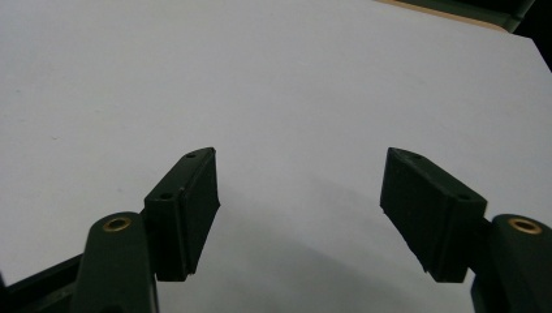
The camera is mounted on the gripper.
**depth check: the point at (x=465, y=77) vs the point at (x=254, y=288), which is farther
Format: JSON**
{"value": "point at (x=465, y=77)"}

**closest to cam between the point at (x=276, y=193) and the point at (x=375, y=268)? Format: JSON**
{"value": "point at (x=375, y=268)"}

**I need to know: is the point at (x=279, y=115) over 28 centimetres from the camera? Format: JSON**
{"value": false}

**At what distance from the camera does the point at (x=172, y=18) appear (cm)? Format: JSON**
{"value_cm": 25.2}

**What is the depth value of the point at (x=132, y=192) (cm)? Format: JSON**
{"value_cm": 13.1}

